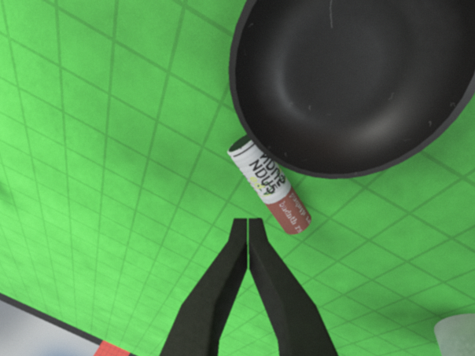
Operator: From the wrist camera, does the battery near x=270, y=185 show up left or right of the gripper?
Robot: right
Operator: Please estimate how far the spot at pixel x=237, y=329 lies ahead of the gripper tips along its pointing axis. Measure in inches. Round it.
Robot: 4 inches
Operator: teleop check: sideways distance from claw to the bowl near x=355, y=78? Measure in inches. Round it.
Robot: right: 2 inches
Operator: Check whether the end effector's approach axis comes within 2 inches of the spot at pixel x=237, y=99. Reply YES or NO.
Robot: NO
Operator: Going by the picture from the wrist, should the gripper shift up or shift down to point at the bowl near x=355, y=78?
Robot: up
